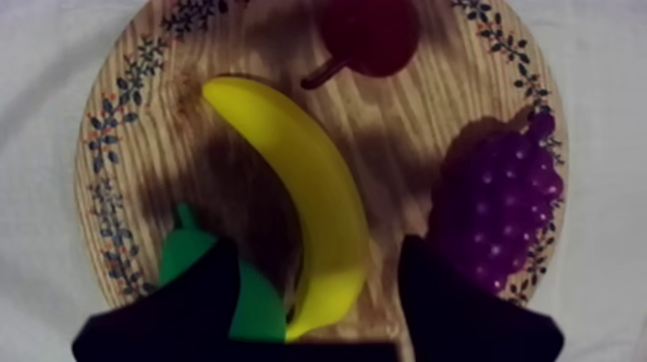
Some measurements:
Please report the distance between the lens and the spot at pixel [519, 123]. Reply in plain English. The spot at pixel [519, 123] sits 21.1 centimeters from the camera.
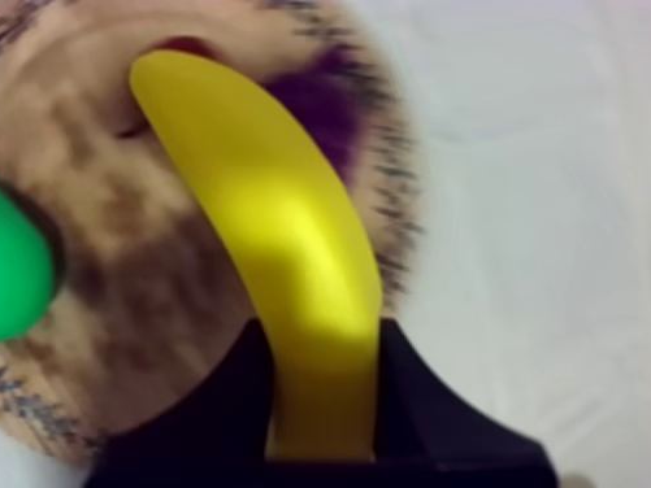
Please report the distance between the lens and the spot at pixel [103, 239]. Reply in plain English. The spot at pixel [103, 239] sits 25.0 centimeters from the camera.
